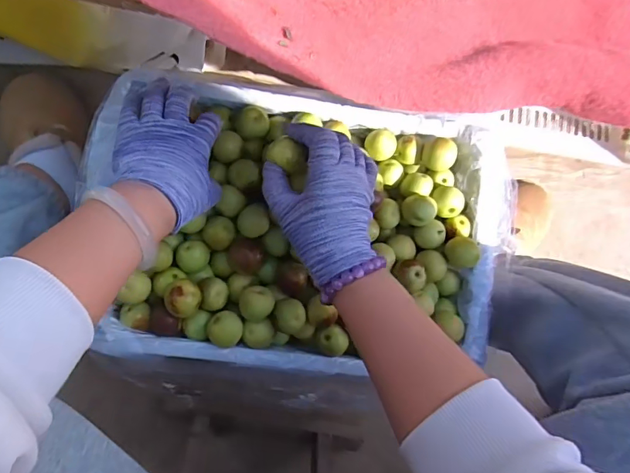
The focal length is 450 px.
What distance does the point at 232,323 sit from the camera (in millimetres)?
443

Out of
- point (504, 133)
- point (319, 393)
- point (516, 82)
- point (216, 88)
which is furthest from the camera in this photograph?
point (504, 133)

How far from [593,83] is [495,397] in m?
0.252

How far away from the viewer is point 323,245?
0.376 meters

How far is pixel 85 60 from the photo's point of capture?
21.53 inches

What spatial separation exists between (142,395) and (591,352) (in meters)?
0.540

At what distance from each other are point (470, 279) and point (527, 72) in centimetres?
22.7

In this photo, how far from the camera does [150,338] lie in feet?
1.442

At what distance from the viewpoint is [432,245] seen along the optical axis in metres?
0.504

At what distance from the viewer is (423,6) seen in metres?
0.382

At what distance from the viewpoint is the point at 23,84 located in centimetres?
59.1

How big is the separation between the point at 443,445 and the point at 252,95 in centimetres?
36.2

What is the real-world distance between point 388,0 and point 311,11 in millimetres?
68

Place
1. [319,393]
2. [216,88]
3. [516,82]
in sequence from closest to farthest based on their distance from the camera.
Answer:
1. [516,82]
2. [216,88]
3. [319,393]

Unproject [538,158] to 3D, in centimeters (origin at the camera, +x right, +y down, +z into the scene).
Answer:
(36.4, -13.0, 78.3)

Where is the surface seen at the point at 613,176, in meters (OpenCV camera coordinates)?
(0.488, -0.102, 0.797)

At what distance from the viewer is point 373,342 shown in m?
0.360

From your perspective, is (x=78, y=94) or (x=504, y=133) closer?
(x=78, y=94)

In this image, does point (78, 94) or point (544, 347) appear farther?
point (78, 94)

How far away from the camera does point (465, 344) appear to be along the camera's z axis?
19.76 inches

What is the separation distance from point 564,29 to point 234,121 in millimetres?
314

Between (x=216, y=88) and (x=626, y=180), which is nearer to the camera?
(x=216, y=88)

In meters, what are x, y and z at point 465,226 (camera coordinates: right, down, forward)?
(0.161, -0.012, 0.514)
